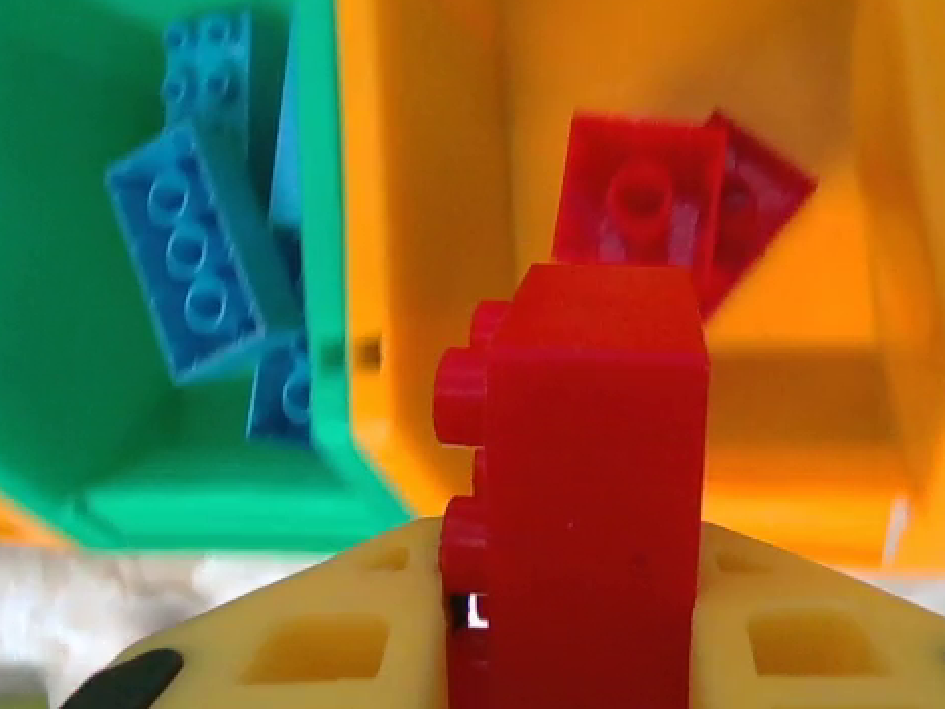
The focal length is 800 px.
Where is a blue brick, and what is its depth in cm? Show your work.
Pixel: (206, 257)
Opposite edges: (165, 130), (245, 367)
Apparent size = √((245 − 165)² + (367 − 130)²) = 250 px
Real size ≈ 6.8 cm
Distance = focal length × real size ÷ apparent size = 800 × 6.8 ÷ 250 = 21.8 cm
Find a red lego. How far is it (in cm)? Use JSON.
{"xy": [574, 534], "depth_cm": 6.6}
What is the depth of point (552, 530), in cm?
6.6
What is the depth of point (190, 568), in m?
0.266
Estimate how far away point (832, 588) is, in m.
0.073
